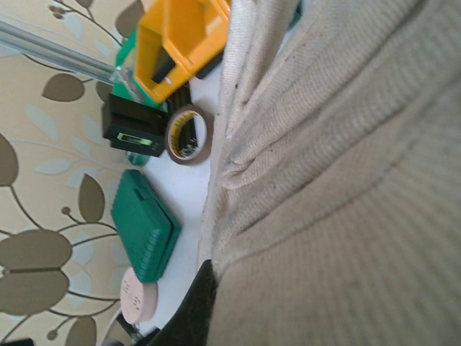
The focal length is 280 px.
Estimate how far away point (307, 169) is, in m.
0.082
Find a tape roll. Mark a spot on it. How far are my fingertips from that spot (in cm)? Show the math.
Where the fingertips would meet: at (231, 268), depth ≈ 9.6 cm
Tape roll: at (184, 114), depth ≈ 47.4 cm
Ahead = object depth − fingertip depth = 47.4 − 9.6 = 37.8 cm
Right of the fingertips ≈ -7.5 cm
Down from the fingertips ≈ -12.9 cm
Distance = √(ahead² + right² + down²) = √(37.8² + (-7.5)² + (-12.9)²) = 40.6 cm
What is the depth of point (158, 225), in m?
0.455
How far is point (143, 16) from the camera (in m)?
0.562
